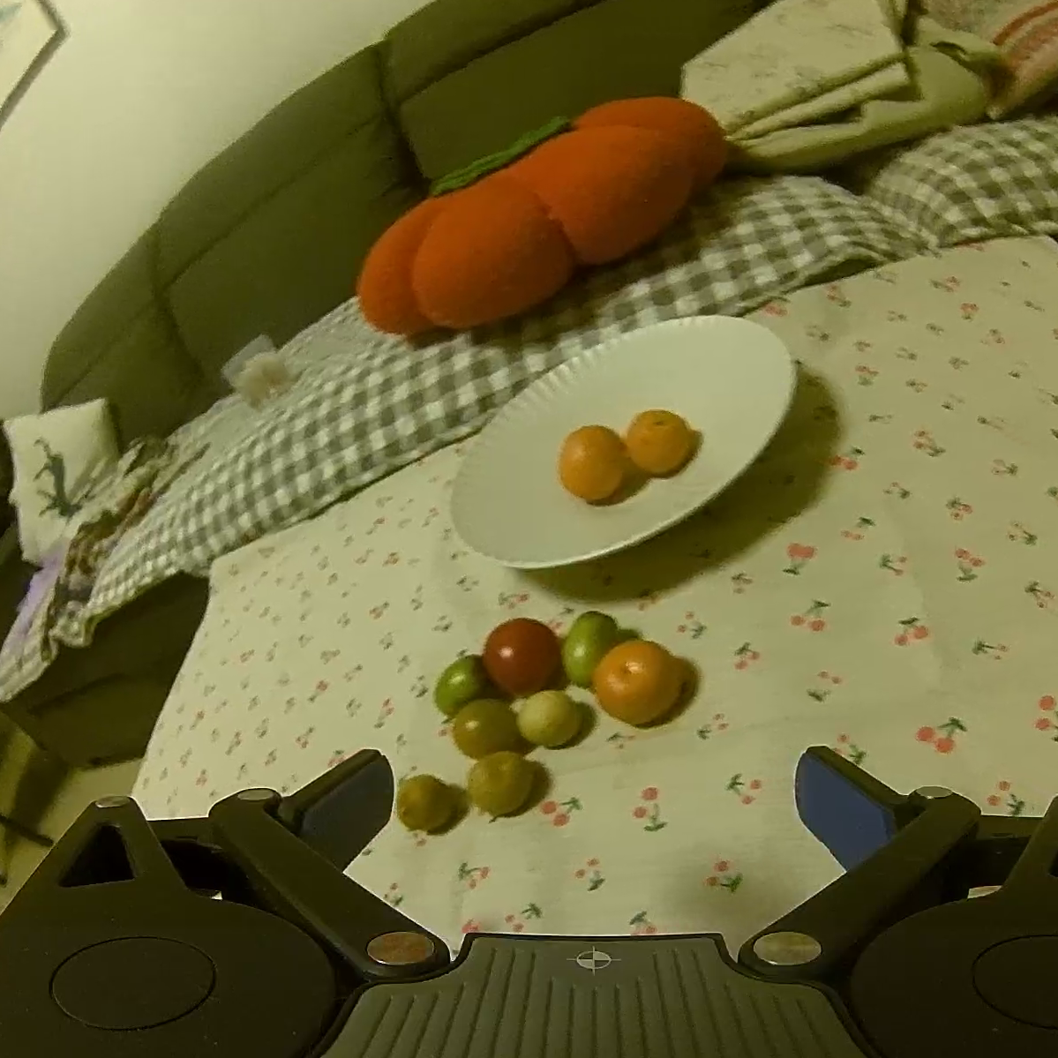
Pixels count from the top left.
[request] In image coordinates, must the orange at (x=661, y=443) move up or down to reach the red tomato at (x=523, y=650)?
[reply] down
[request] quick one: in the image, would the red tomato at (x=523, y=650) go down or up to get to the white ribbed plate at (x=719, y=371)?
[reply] up
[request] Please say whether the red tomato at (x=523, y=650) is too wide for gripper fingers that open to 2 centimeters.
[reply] Yep.
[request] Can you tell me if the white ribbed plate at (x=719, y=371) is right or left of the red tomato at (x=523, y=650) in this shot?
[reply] right
